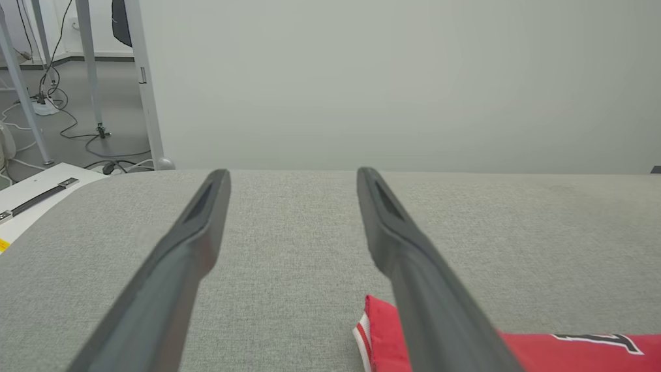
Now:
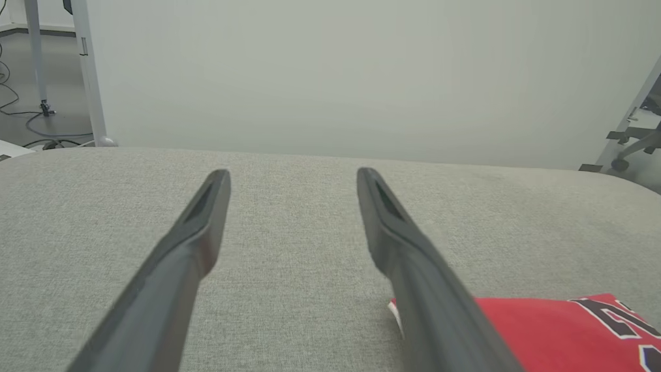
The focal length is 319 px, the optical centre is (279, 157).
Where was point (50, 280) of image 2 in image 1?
hidden
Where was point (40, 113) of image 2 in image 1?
[97, 135]
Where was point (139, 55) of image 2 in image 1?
[194, 80]
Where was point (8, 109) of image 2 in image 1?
[68, 133]
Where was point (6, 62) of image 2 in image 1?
[64, 89]
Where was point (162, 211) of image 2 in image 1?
[234, 234]
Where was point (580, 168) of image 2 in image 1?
[651, 170]
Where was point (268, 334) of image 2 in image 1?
[354, 360]
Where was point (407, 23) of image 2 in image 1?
[458, 31]
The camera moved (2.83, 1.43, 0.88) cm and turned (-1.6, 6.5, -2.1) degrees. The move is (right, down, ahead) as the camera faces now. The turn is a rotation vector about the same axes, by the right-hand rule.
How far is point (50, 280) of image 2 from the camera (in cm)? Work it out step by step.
Match in image 1: hidden, so can't triangulate
Depth ≈ 22.8 cm
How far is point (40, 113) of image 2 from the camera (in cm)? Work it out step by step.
Match in image 1: (97, 135)
Lens distortion: small
Corrected for the turn = (97, 135) rotated by (1.6, -6.5, 2.1) degrees = (46, 116)
Disparity in x = 46 - 40 = 6 px, too small to triangulate
Depth ≈ 119.1 cm
